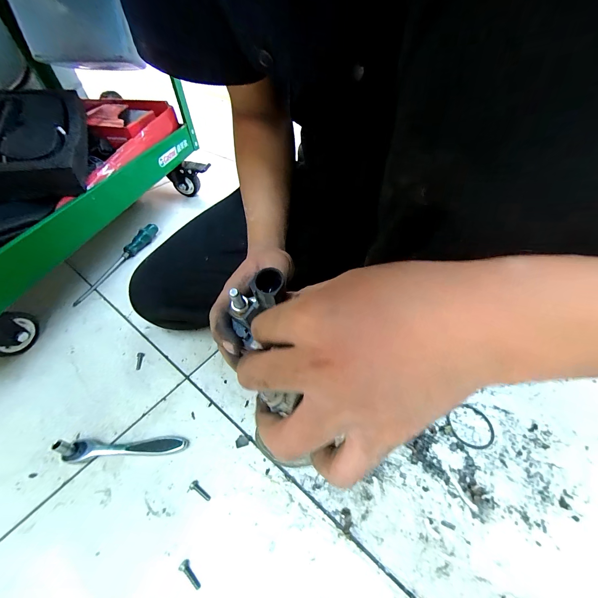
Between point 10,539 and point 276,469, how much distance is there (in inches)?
11.40

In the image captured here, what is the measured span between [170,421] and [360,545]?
10.89 inches

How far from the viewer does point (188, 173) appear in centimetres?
73.3

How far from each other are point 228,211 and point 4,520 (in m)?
0.47

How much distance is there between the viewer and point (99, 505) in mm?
307

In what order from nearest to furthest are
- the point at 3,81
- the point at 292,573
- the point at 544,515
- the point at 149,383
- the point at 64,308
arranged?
the point at 292,573
the point at 544,515
the point at 149,383
the point at 64,308
the point at 3,81

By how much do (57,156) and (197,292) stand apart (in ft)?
1.15

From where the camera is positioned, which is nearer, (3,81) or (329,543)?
(329,543)

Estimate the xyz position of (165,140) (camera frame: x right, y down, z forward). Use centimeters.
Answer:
(-32.5, -38.8, 65.0)

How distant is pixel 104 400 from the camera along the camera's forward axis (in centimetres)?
38.8

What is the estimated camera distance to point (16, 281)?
0.36 m

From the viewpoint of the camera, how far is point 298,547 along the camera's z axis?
0.28 metres

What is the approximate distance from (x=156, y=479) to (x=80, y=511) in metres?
0.08

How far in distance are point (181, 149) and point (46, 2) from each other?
382mm

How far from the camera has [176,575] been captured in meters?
0.27

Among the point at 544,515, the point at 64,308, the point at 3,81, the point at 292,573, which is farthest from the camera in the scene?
the point at 3,81

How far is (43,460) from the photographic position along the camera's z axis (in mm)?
334

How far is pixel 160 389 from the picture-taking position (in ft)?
1.32

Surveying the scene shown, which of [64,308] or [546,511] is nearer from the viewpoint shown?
[546,511]

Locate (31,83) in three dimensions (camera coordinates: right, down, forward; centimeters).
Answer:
(-68.4, -55.2, 68.1)

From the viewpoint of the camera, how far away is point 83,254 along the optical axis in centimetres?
57.8

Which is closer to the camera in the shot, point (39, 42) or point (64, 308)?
point (64, 308)

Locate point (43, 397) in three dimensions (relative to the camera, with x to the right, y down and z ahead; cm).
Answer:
(-36.9, 14.3, 38.5)
